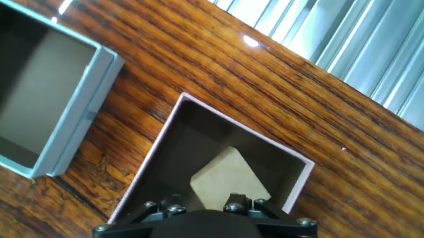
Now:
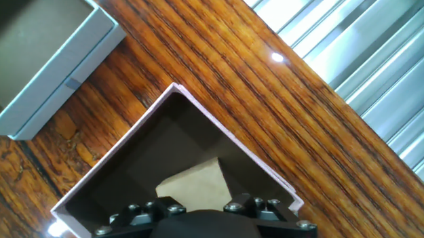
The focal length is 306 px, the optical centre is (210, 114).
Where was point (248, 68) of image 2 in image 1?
[237, 64]
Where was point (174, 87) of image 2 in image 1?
[183, 96]
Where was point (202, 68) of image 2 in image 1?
[198, 73]
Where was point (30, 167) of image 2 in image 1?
[69, 197]
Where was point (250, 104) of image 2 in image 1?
[247, 94]
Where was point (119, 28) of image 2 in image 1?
[118, 57]
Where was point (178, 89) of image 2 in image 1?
[188, 97]
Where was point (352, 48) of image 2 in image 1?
[321, 24]
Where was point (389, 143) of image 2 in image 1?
[372, 96]
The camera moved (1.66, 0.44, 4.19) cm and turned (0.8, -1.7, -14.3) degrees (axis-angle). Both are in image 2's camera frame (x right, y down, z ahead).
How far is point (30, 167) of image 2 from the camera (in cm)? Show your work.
Match in image 1: (69, 197)
Lens distortion: small
Without the rotation = (69, 197) rotated by (-0.8, 1.7, 14.3) degrees = (63, 164)
Shift in x = 63 - 30 = 33 px
Pixels from centre = 63 - 210 = -147 px
Depth = (focal length * move right - pixels from centre * move ahead) / shift = (306 * 1.66 - (-147) * 4.19) / 33 = (507.96 - (-615.93)) / 33 = 1123.89 / 33 = 34.1 cm
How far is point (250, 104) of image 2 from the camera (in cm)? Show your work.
Match in image 1: (247, 94)
Lens distortion: small
Without the rotation = (247, 94) rotated by (-0.8, 1.7, 14.3) degrees = (259, 109)
Shift in x = 259 - 250 = 9 px, too small to triangulate
Depth by eye ~ 33.0 cm
